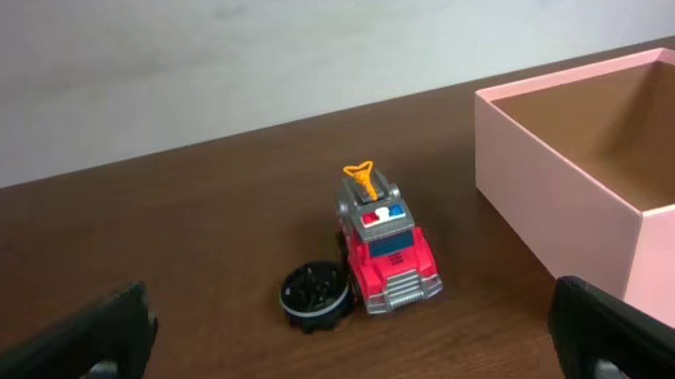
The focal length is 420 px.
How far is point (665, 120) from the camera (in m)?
0.381
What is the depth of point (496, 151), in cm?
35.3
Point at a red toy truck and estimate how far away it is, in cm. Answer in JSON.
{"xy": [380, 248], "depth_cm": 28.5}
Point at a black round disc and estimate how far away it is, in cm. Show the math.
Position in the image: (316, 294)
Edges: (281, 304), (350, 288)
Apparent size = √((350 − 281)² + (304 − 288)²) = 71 px
True size ≈ 5.1 cm
Distance from the camera = focal length × true size ÷ apparent size = 420 × 5.1 ÷ 71 = 30.2 cm
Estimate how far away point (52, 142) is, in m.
0.579
